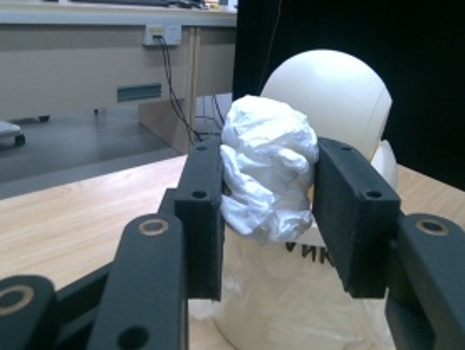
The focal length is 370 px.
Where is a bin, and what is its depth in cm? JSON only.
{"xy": [329, 95], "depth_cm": 23.8}
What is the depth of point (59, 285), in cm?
33.0
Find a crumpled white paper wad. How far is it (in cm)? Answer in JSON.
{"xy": [266, 165], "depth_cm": 9.6}
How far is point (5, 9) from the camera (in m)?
1.206
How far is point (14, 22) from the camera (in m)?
1.236
